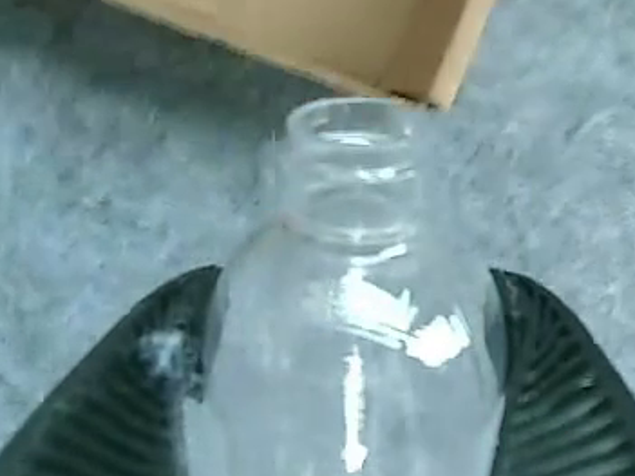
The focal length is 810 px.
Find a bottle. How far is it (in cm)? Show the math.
Location: (303, 359)
Edge pixels: (207, 337), (502, 337)
Size in the image = 502 - 207 = 295 px
Physical size ~ 4.0 cm
Distance from the camera = focal length * physical size / size in the image = 810 * 4.0 / 295 = 11.0 cm
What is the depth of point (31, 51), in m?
0.213
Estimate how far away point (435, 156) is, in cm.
22.8
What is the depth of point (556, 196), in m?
0.234
